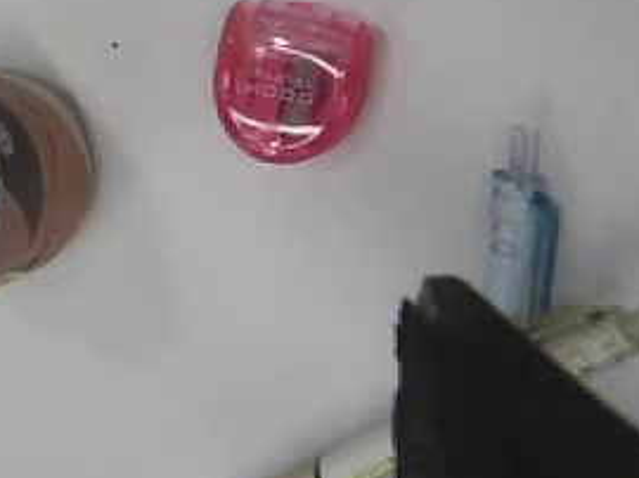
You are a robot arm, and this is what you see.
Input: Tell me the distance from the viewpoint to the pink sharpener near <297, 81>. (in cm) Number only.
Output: 27.9
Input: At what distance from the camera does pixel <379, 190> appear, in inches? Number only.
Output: 11.8
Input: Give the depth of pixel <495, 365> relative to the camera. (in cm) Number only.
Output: 10.2
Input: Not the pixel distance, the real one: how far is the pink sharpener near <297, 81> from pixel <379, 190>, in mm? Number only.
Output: 38
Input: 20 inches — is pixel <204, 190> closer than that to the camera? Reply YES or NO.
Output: YES
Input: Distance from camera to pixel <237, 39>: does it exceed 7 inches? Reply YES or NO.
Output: YES
